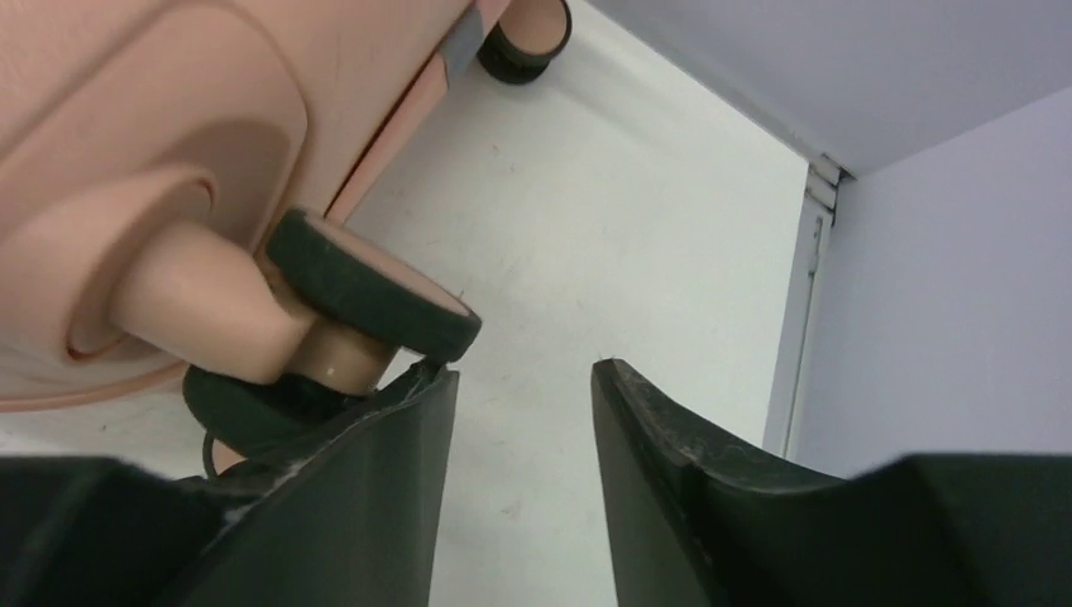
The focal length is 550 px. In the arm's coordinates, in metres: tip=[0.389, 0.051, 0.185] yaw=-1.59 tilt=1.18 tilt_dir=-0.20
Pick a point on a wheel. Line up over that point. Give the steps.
Wheel: at (526, 41)
Spot straight below the gripper: (396, 414)
Gap right in the picture ≈ 0.060 m
Gap up in the picture ≈ 0.239 m
Picture right, in the arm's axes = (cos(yaw), sin(yaw)) = (cos(-1.59), sin(-1.59)) = (-0.019, -1.000)
Picture up, in the arm's axes = (-sin(yaw), cos(yaw)) = (1.000, -0.019)
Move = gap right × picture right + gap up × picture up = 0.060 × (-0.019, -1.000) + 0.239 × (1.000, -0.019) = (0.238, -0.065) m
Goal = tip + move = (0.389, 0.051) + (0.238, -0.065) = (0.627, -0.014) m
Distance to move = √(0.238² + (-0.065)²) = 0.247 m
Lined up already (within 0.02 m)? 0.247 ≥ 0.02, so no
